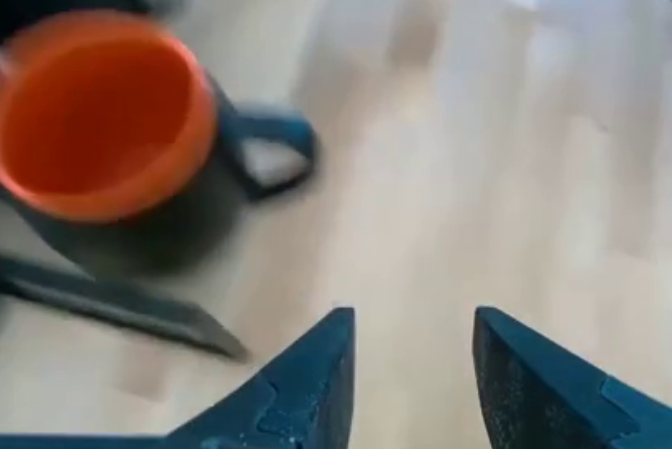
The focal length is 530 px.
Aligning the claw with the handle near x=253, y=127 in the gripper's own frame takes 5.9 cm left and 1.9 cm up.
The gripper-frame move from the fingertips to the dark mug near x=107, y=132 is 12.4 cm left, 1.8 cm up and 14.0 cm forward.
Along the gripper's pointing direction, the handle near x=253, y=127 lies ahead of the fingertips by 14.2 cm.
